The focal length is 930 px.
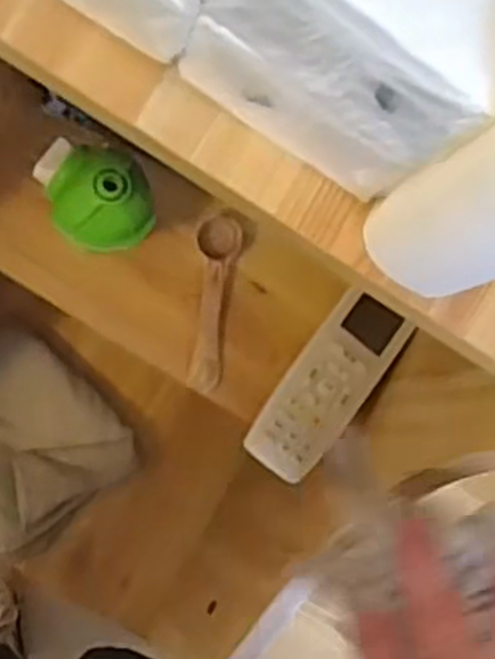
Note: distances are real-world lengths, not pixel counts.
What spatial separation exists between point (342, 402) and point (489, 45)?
35.3cm

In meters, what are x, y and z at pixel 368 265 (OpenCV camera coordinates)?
(0.048, -0.025, 0.377)

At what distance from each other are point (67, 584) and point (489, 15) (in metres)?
0.668

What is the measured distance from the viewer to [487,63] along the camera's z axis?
0.274 m

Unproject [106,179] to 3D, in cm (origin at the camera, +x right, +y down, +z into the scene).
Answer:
(-7.8, -8.2, 52.3)

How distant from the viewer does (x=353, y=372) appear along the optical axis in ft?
1.994

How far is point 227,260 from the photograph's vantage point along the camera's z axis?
608mm

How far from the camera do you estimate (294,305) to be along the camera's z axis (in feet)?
2.055

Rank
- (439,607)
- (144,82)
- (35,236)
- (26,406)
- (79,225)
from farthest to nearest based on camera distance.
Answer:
(26,406) → (35,236) → (79,225) → (439,607) → (144,82)

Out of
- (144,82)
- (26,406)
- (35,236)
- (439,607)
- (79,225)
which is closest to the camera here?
(144,82)

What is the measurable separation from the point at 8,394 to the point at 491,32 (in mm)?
598

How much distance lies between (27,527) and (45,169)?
347 mm

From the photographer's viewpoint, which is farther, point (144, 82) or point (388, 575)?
point (388, 575)

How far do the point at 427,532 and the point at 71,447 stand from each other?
16.72 inches

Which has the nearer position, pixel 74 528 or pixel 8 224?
pixel 8 224

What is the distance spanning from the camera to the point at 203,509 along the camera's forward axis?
0.835 m

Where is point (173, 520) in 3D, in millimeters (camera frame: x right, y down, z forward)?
(-68, 174, 833)

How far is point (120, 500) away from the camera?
2.736ft

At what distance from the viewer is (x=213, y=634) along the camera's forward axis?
664 millimetres

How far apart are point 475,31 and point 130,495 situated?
633 millimetres

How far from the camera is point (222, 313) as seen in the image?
61.3 centimetres

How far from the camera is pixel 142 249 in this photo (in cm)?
59.8
